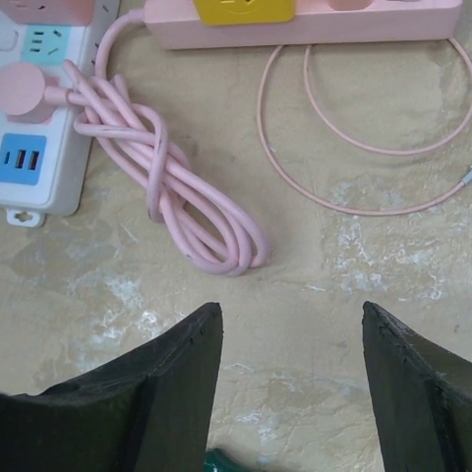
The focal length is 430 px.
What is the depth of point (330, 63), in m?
0.291
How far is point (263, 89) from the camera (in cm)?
29.0
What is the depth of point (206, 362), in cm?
11.6
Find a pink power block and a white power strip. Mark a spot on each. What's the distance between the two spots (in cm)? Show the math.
Pink power block: pixel (330, 20), depth ≈ 25.8 cm
White power strip: pixel (21, 161), depth ≈ 28.5 cm
Gap across the image ≈ 22.2 cm
Depth gap = 28.5 - 25.8 = 2.7 cm
Total distance = √(gap across the image² + depth gap²) = √(22.2² + 2.7²) = 22.4 cm
